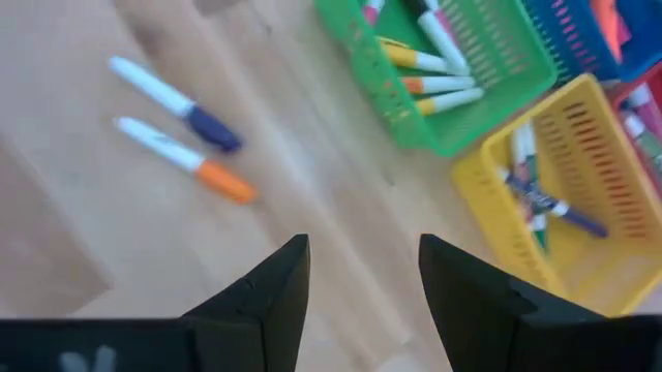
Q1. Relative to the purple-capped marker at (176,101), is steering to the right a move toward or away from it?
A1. away from

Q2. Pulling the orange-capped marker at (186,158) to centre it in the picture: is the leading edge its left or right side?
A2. right

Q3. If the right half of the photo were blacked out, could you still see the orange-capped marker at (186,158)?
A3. yes

